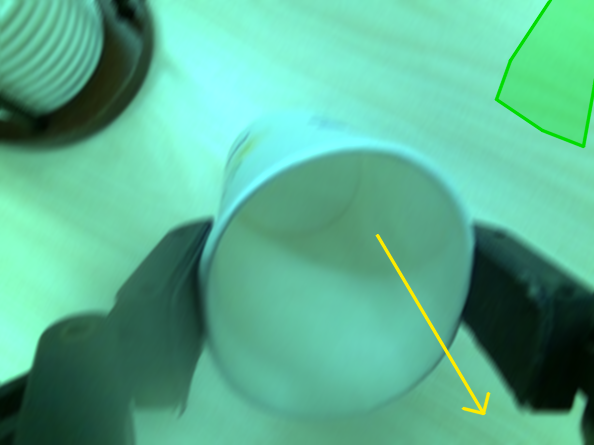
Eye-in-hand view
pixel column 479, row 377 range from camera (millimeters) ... 175
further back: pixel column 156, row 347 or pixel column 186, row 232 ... pixel column 186, row 232
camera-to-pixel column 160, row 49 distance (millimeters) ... 191
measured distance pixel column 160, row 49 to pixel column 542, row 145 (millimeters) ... 185
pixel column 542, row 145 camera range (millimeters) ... 186
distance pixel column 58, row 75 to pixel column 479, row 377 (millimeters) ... 219
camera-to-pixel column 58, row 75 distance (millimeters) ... 162
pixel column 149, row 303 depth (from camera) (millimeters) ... 67
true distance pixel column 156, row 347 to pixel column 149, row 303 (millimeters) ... 8
